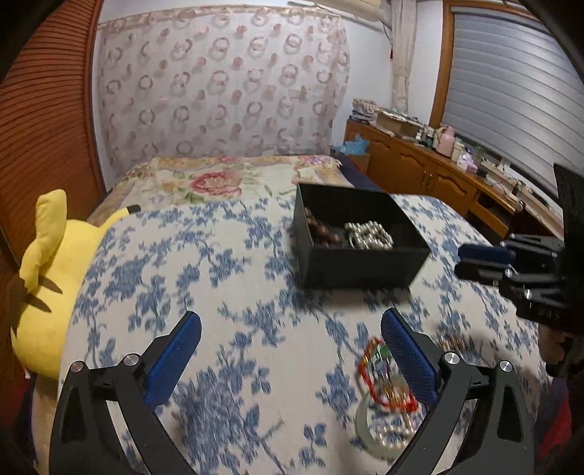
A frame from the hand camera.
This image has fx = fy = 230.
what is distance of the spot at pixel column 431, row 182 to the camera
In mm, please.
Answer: 1284 millimeters
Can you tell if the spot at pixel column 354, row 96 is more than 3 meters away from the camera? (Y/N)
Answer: N
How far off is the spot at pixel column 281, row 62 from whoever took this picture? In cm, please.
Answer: 147.5 centimeters
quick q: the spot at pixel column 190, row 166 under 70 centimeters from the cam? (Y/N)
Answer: N
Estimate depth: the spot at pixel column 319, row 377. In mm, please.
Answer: 151 millimeters
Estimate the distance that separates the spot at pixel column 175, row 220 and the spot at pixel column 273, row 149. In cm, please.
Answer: 196.3 centimeters
